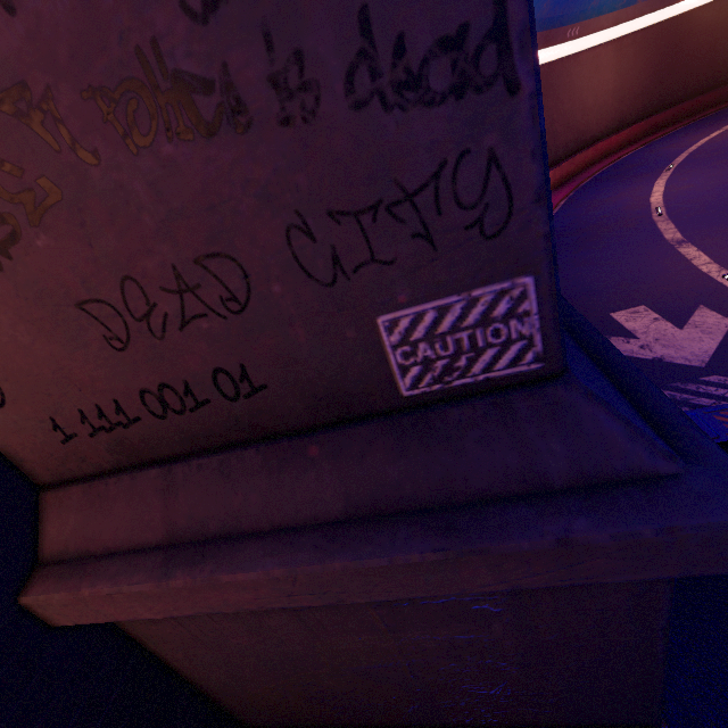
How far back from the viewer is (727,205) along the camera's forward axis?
14625 mm

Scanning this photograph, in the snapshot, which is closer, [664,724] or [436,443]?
[436,443]

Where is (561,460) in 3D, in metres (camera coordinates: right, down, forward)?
(1.19, 0.58, 2.19)

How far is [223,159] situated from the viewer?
1833 mm

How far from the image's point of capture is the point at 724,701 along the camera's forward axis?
13.1ft

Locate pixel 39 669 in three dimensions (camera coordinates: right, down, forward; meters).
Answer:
(-2.75, 2.59, 3.08)

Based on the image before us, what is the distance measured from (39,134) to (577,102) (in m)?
36.1

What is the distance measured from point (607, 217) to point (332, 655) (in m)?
21.5

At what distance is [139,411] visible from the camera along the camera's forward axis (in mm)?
2773

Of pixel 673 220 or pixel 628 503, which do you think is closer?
pixel 628 503

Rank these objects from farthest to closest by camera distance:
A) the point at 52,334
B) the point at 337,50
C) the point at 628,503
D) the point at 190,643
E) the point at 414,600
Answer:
1. the point at 190,643
2. the point at 414,600
3. the point at 52,334
4. the point at 628,503
5. the point at 337,50

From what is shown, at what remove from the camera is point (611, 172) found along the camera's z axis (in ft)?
83.5

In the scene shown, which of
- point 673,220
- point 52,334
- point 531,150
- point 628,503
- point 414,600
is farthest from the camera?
point 673,220

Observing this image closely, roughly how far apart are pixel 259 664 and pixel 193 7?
530 centimetres

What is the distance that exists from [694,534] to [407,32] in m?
2.72

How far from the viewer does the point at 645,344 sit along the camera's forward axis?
932 centimetres

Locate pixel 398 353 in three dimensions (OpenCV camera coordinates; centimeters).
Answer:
(22, -7, 229)

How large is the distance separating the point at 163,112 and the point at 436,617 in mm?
3899

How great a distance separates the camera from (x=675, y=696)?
4145 millimetres

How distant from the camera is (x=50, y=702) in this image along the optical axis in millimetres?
3102

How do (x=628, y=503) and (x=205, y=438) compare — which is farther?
(x=205, y=438)

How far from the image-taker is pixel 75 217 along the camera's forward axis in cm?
206

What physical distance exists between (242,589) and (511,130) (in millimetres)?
3201
